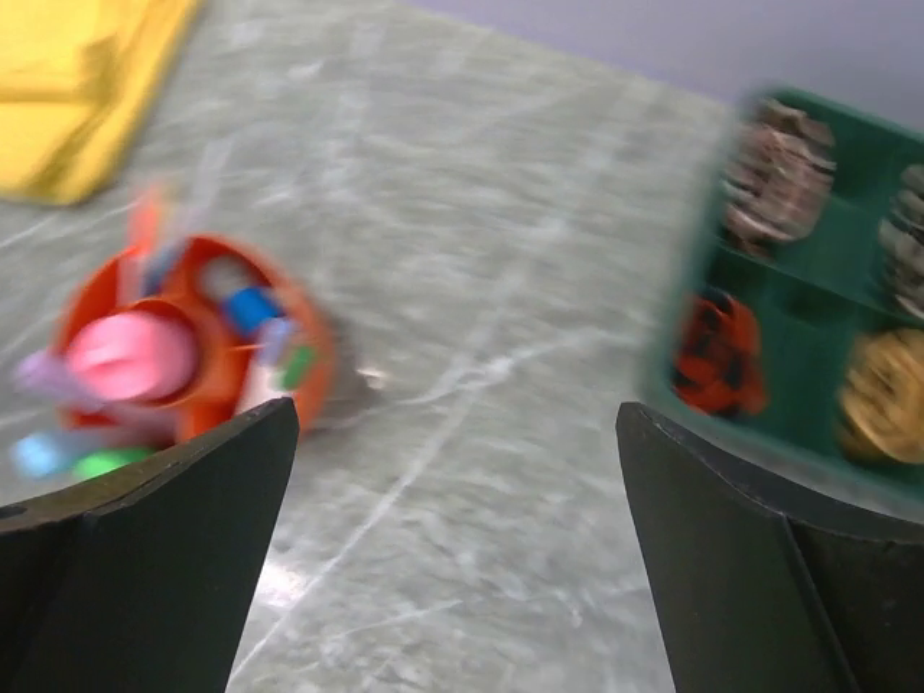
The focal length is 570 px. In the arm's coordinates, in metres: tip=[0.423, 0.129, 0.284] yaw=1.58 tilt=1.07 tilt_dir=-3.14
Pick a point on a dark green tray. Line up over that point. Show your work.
Dark green tray: at (816, 295)
Spot straight below the gripper: (469, 440)
Gap right in the picture ≈ 0.234 m
Gap up in the picture ≈ 0.094 m
Picture right, in the arm's axes = (cos(yaw), sin(yaw)) = (cos(1.58), sin(1.58)) = (-0.009, 1.000)
Picture up, in the arm's axes = (-sin(yaw), cos(yaw)) = (-1.000, -0.009)
Move = gap right * picture right + gap up * picture up = 0.234 * (-0.009, 1.000) + 0.094 * (-1.000, -0.009) = (-0.096, 0.233) m
New position = tip + move = (0.423, 0.129) + (-0.096, 0.233) = (0.327, 0.362) m
Length of the move = sqrt((-0.096)^2 + 0.233^2) = 0.252 m
Lined up before the move (within 0.02 m)? 0.252 >= 0.02, so no
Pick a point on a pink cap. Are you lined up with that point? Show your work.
Pink cap: at (133, 354)
Spot straight below the gripper: (469, 440)
Gap right in the picture ≈ -0.156 m
Gap up in the picture ≈ 0.036 m
Picture right, in the arm's axes = (cos(yaw), sin(yaw)) = (cos(1.58), sin(1.58)) = (-0.009, 1.000)
Picture up, in the arm's axes = (-sin(yaw), cos(yaw)) = (-1.000, -0.009)
Move = gap right * picture right + gap up * picture up = -0.156 * (-0.009, 1.000) + 0.036 * (-1.000, -0.009) = (-0.035, -0.156) m
New position = tip + move = (0.423, 0.129) + (-0.035, -0.156) = (0.388, -0.027) m
Length of the move = sqrt((-0.035)^2 + (-0.156)^2) = 0.160 m
Lined up (within 0.02 m)? 0.160 >= 0.02, so no
